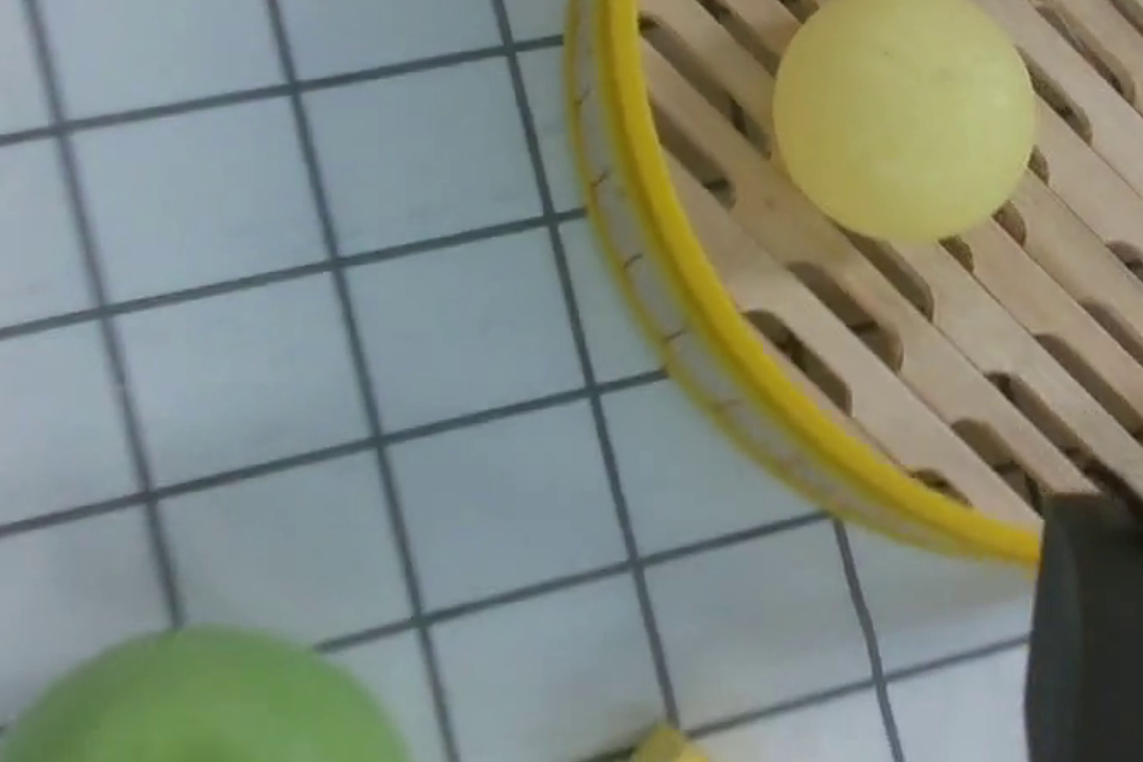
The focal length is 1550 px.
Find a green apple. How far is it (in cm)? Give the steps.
Location: (207, 725)
Endpoints: (16, 724), (387, 724)
Size in pixels = 387 - 16 = 371 px
Real size ≈ 6.2 cm
Distance from the camera = focal length × real size / size in pixels = 1550 × 6.2 / 371 = 25.9 cm
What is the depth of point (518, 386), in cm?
34.5
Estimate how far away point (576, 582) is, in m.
0.34
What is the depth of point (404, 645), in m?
0.33
